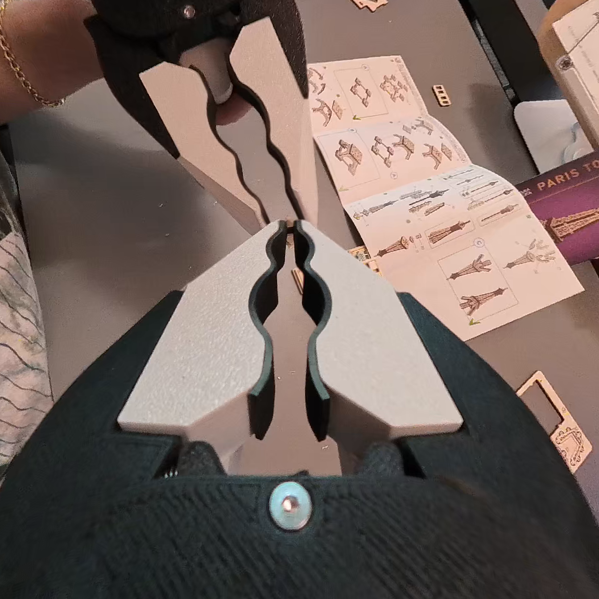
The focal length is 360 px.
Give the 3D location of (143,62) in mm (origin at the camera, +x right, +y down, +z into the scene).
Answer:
(-70, -108, 147)

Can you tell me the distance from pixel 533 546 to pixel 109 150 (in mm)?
364

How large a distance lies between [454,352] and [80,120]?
364mm

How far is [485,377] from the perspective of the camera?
76mm

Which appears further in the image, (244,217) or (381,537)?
(244,217)

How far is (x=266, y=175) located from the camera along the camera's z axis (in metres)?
0.346

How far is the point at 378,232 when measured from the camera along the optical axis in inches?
13.87

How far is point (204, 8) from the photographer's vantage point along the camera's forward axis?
5.65 inches

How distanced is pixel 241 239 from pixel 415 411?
280 millimetres

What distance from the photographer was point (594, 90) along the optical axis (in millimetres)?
337

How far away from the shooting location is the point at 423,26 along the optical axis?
44.8cm

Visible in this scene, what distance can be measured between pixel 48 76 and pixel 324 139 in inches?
9.71

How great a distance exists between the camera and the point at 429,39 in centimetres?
44.6

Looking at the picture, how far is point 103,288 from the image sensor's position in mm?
287

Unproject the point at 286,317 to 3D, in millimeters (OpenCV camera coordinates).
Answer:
(-13, 13, 327)

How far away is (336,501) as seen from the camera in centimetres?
5.4

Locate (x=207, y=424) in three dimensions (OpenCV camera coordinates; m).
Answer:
(-0.017, 0.022, 0.068)

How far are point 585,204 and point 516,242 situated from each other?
7.0 cm

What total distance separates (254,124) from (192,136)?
0.734 feet
